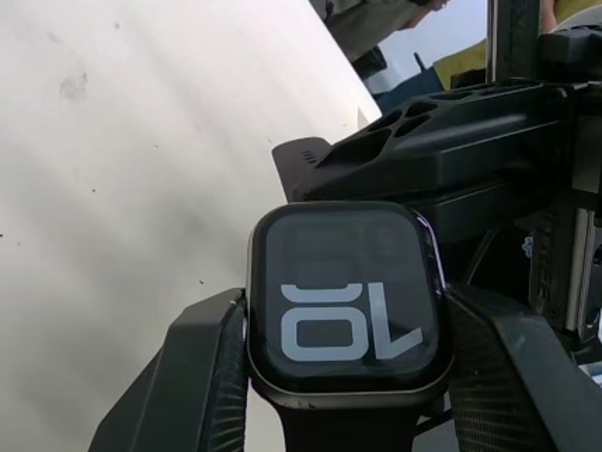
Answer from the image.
Query: By how much does the camera's distance to the spot at (20, 167) exceed its distance to the spot at (410, 426)?
Result: ~76 millimeters
